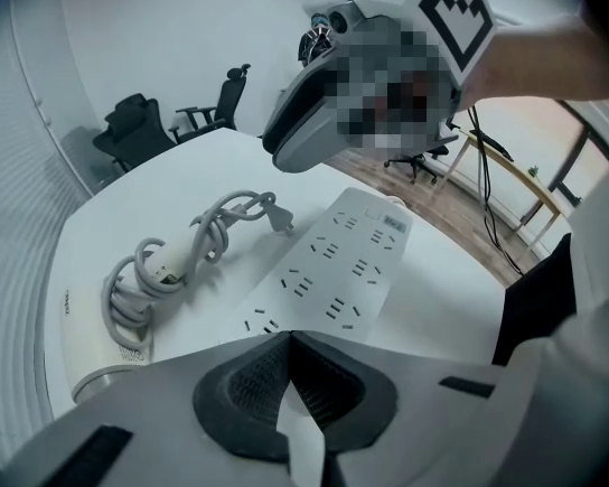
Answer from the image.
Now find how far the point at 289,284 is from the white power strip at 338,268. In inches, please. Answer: Roughly 1.7 inches in a straight line.
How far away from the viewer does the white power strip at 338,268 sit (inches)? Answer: I'd estimate 5.5 inches.
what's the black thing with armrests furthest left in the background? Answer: An office chair.
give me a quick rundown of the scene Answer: A gripper is over a white table holding a power strip and a cream-coloured appliance with a grey cord wrapped around it. A hand at the top right is holding another grey gripper-like device, part of it pixelated. Behind the table are black office chairs, a wooden floor and another desk, with blinds on the left.
